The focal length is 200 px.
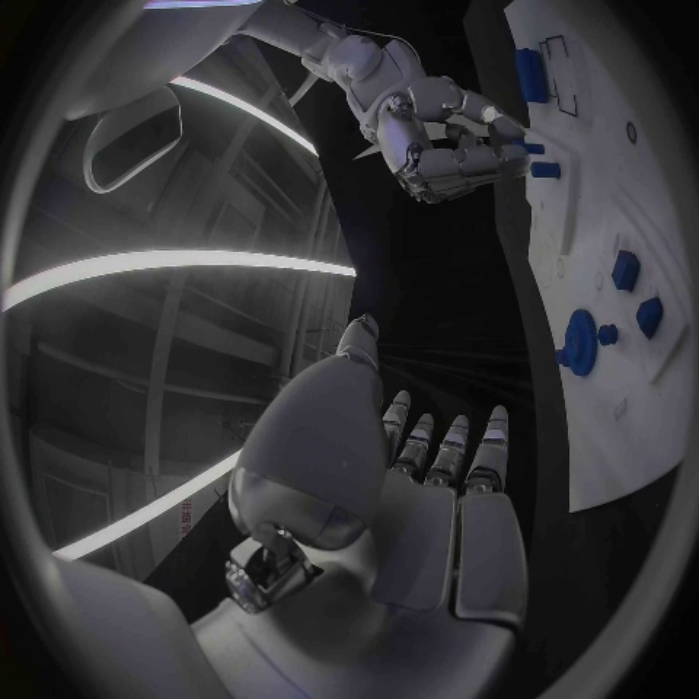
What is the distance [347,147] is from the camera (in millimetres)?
1103

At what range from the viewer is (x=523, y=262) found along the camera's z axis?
317 millimetres

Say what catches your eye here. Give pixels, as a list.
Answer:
- small blue peg (535, 149)

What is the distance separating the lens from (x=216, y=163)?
1.618 m

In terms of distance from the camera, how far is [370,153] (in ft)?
3.455

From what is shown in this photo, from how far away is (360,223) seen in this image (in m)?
1.539

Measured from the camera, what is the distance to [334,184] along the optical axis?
54.86 inches

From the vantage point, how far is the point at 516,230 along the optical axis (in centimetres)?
33.3
